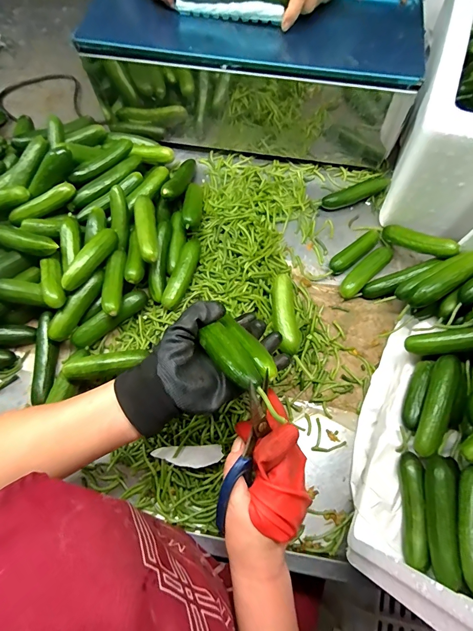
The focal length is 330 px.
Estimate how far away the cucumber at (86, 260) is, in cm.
45.4
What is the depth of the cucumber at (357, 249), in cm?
52.6
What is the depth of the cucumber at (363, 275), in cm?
51.1
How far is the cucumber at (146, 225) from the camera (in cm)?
47.9
